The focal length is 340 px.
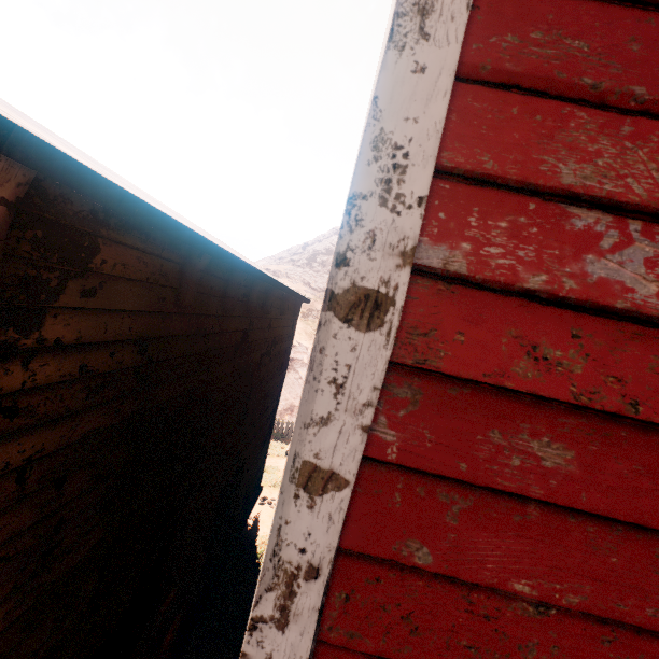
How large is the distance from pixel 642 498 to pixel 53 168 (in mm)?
2078

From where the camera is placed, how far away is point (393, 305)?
724mm

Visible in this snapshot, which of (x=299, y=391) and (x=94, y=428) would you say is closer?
(x=94, y=428)

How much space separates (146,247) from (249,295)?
2.70m

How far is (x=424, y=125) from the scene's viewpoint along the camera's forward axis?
28.1 inches

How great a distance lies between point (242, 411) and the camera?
20.9 ft

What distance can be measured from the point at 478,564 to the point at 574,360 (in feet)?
1.59

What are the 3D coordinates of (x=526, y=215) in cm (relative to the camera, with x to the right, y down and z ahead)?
(42, -24, 74)

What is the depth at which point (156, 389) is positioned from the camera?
3018mm

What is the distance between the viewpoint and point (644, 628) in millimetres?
733

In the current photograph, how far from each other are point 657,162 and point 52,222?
7.31ft

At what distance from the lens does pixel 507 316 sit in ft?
2.45

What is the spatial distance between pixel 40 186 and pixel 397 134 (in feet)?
5.39

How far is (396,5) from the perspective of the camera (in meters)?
0.71

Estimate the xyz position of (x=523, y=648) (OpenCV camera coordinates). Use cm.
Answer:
(42, 69, 76)

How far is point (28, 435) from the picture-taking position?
179 centimetres

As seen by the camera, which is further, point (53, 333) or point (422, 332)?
point (53, 333)

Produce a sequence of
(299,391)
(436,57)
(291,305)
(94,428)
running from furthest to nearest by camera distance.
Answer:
1. (299,391)
2. (291,305)
3. (94,428)
4. (436,57)

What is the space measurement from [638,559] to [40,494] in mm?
2667

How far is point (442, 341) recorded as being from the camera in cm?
75

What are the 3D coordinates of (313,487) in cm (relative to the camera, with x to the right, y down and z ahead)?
(-3, 34, 74)

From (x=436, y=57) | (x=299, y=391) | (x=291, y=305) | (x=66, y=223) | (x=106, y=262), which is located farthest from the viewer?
(x=299, y=391)

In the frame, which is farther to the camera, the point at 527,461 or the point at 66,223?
the point at 66,223
